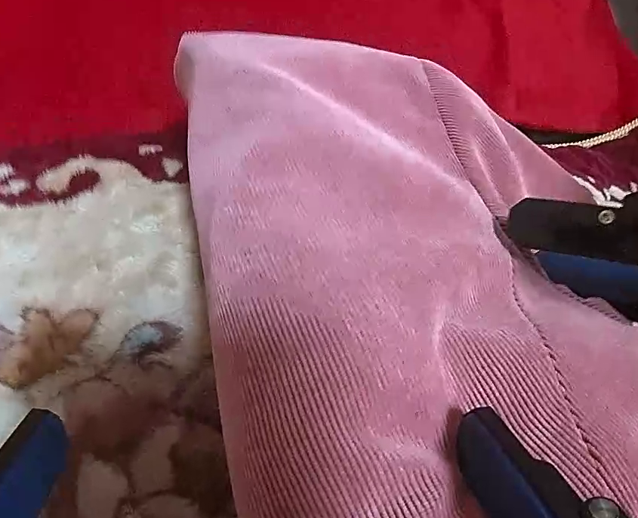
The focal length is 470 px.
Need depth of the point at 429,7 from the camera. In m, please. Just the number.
0.385

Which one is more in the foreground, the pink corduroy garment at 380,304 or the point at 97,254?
pink corduroy garment at 380,304

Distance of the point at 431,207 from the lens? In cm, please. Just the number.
16.4

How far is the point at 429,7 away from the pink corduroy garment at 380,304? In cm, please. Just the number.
36.9

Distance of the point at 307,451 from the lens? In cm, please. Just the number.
10.5

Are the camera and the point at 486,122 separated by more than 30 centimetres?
no

